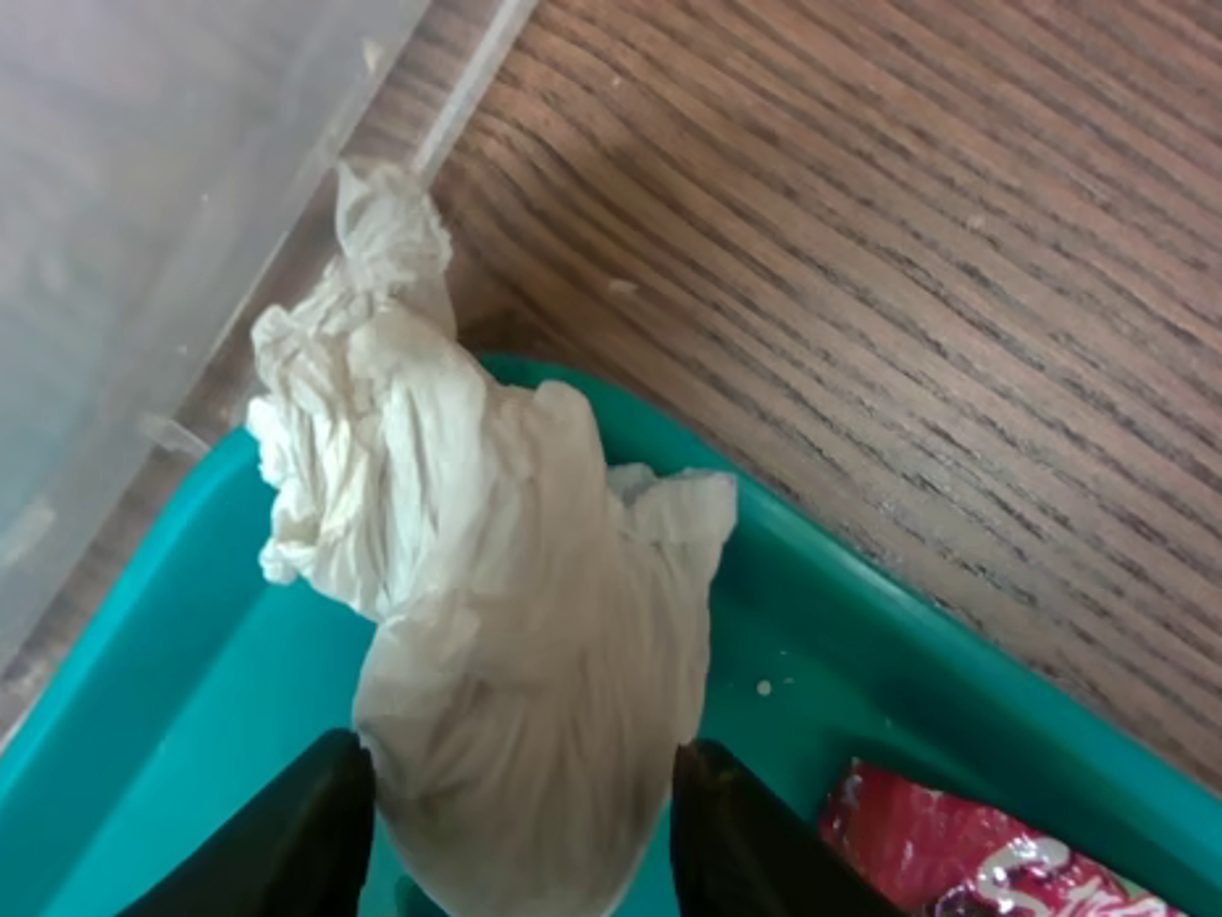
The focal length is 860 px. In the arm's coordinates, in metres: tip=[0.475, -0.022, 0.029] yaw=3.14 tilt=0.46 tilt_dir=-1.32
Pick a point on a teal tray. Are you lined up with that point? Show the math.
Teal tray: pixel (203, 681)
Spot straight below the gripper: (516, 778)
Offset right in the picture ≈ -0.054 m
Offset up in the picture ≈ 0.000 m
Picture right, in the arm's axes = (cos(yaw), sin(yaw)) = (cos(3.14), sin(3.14)) = (-1.000, 0.002)
Picture up, in the arm's axes = (-sin(yaw), cos(yaw)) = (-0.002, -1.000)
Move = offset right × picture right + offset up × picture up = -0.054 × (-1.000, 0.002) + 0.000 × (-0.002, -1.000) = (0.054, 0.000) m
Goal = tip + move = (0.475, -0.022) + (0.054, 0.000) = (0.529, -0.022) m
Length of the move = √(0.054² + 0.000²) = 0.054 m
Lined up (within 0.02 m)? 0.054 ≥ 0.02, so no
